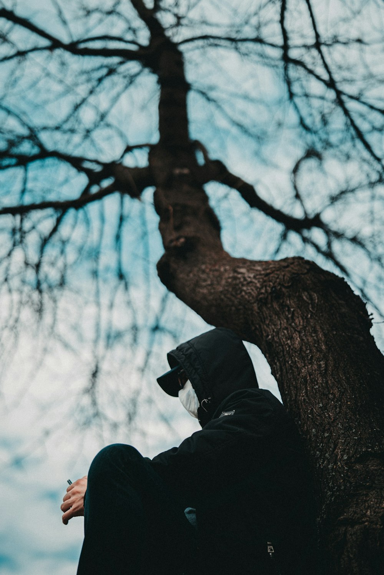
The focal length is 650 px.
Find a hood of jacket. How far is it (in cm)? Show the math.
Position in the image: (214, 367)
Endpoints: (211, 330), (211, 418)
Span in the image = 418 - 330 = 88 px
Physical span ~ 28.8 cm
Distance = focal length * physical span / span in the image = 650 * 28.8 / 88 = 212.7 cm
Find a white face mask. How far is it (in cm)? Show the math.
Position in the image: (189, 399)
Endpoints: (185, 383), (196, 418)
Span in the image = sqrt((196 - 185)**2 + (418 - 383)**2) = 37 px
Physical span ~ 12.6 cm
Distance = focal length * physical span / span in the image = 650 * 12.6 / 37 = 221.4 cm
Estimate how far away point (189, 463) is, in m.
1.762
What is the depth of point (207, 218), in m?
3.182
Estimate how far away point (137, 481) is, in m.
1.746
